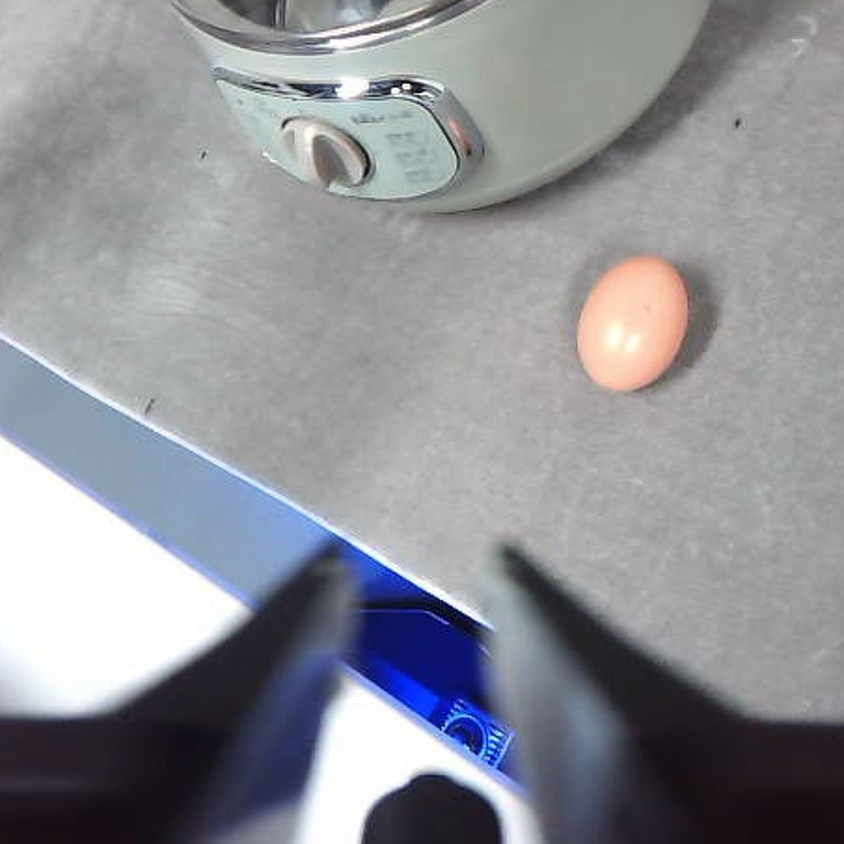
**Question:** Using the usual image convention with the origin at the top-left corner, which has a greater row index: the egg near (634, 317) or the lid?
**Answer:** The egg

**Question:** If a divider is placed between the egg near (634, 317) and the lid, on which side of it in the image does the lid end up, left or right?
**Answer:** Left

**Question:** Splitting the image with a vertical line between the lid and the egg near (634, 317), is the egg near (634, 317) in the left or right part?
**Answer:** Right

**Question:** Reading the image from its top edge downward, does the egg near (634, 317) come before the lid?
**Answer:** No

